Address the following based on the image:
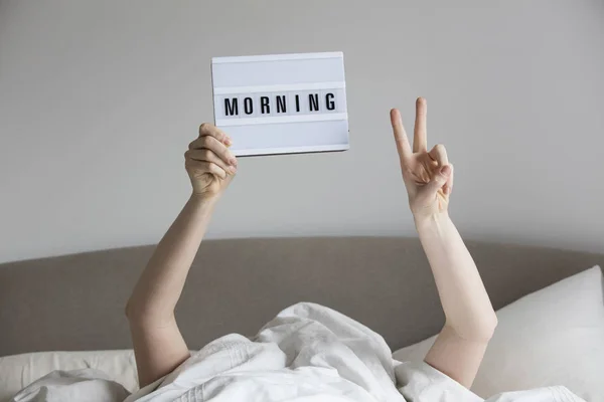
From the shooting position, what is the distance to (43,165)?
2.12 m

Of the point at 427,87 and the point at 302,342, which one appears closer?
the point at 302,342

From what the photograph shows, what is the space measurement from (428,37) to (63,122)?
1.00 meters

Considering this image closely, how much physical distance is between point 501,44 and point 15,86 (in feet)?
4.28

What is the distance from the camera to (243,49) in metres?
2.08

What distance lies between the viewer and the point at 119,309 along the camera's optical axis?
1.99 meters

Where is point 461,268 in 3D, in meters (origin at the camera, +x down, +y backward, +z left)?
(0.12, -1.33, -0.27)

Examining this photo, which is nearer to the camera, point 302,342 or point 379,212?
point 302,342

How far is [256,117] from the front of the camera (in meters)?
1.42

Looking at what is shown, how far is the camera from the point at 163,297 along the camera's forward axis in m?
1.37

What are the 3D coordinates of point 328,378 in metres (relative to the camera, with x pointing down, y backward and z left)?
(0.28, -1.21, -0.04)

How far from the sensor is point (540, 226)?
80.3 inches

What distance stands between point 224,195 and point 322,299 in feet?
1.29

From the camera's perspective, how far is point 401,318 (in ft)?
6.32

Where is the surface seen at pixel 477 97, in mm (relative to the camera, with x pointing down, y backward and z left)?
(-270, -2045, -460)

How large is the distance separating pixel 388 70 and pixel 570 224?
619mm

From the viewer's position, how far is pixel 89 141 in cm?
210

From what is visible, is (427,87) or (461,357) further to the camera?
(427,87)

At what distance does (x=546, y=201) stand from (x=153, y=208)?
1.04 m

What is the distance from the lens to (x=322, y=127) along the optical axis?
4.68 ft

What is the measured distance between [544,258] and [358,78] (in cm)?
66
